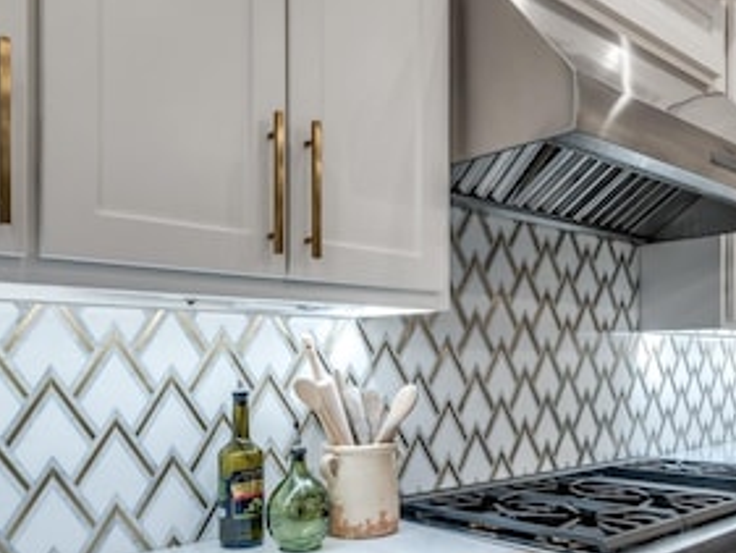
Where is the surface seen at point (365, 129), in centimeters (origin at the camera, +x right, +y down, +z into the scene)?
(0, -25, 137)

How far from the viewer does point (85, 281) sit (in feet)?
3.49

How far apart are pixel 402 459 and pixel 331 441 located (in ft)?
1.08

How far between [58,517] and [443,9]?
3.76ft

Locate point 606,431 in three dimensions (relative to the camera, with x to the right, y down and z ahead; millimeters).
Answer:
(747, 483, 2312)

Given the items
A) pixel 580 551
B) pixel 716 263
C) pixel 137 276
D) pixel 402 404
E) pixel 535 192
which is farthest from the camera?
pixel 716 263

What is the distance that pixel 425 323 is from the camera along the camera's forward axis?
73.0 inches

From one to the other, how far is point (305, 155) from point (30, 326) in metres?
0.53

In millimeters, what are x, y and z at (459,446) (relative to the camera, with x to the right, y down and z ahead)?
(234, 431, 1898)

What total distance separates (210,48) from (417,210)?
45cm

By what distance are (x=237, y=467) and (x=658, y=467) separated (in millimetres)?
1380

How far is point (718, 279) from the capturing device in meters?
2.26

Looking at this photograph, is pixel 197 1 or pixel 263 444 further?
pixel 263 444

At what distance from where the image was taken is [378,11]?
55.9 inches

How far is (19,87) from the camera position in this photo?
103 centimetres

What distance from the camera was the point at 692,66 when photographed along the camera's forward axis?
2164mm

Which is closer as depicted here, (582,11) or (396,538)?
(396,538)

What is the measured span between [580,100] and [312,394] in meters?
0.73

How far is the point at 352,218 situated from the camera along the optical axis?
1326 mm

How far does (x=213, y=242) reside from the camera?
3.80 ft

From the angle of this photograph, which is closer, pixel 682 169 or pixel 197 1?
pixel 197 1

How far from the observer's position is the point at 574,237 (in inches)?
89.4

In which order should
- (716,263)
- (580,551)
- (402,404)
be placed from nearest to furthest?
(580,551) < (402,404) < (716,263)
